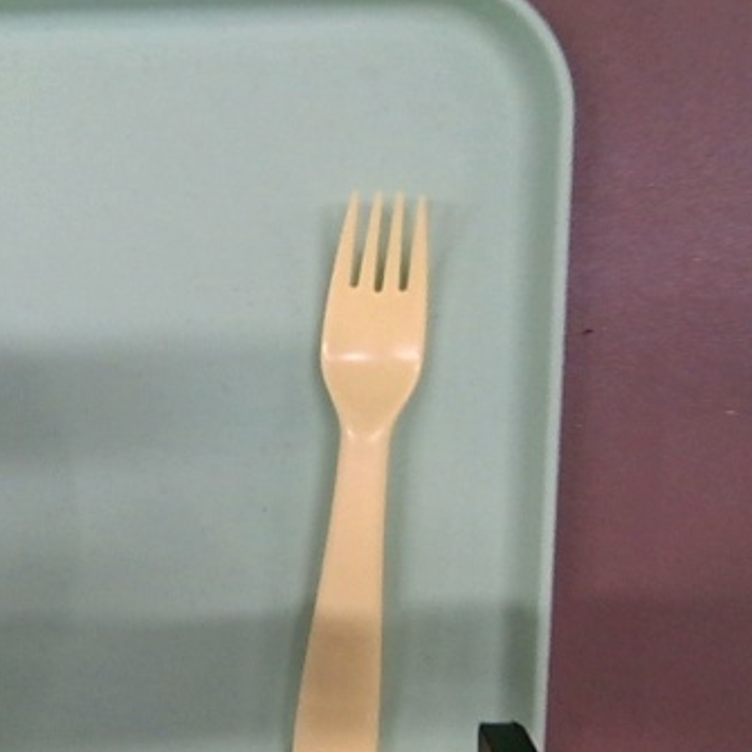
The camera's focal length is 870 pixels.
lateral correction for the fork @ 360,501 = right
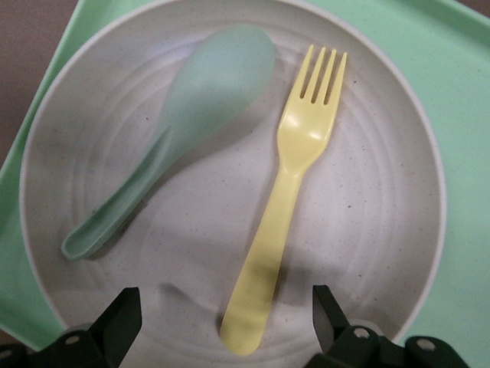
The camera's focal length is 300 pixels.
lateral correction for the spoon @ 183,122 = left
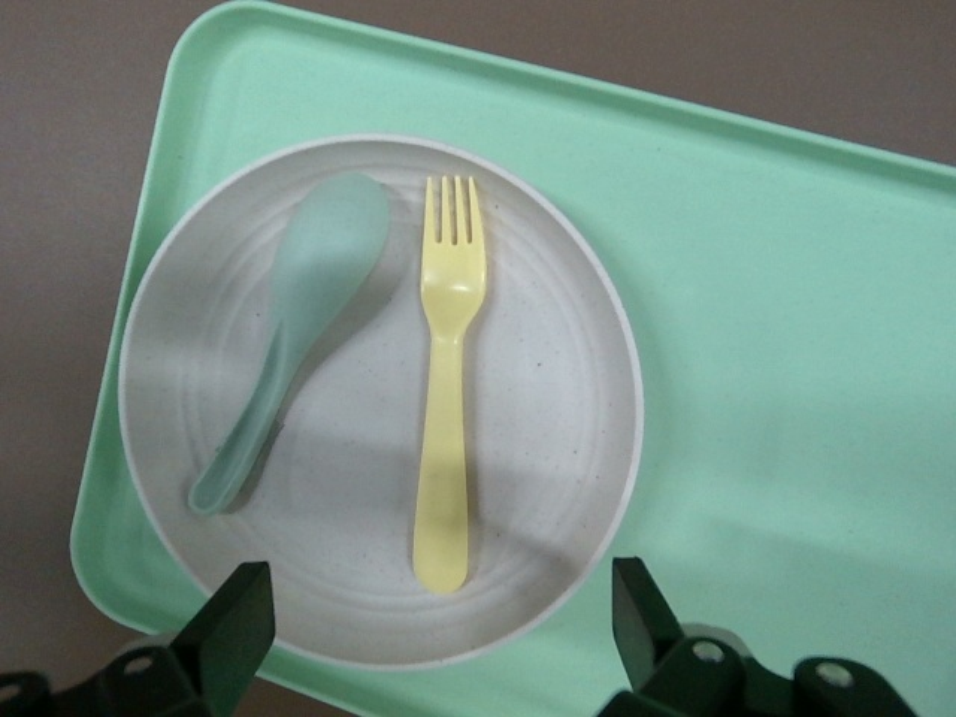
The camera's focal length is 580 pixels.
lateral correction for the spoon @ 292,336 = left
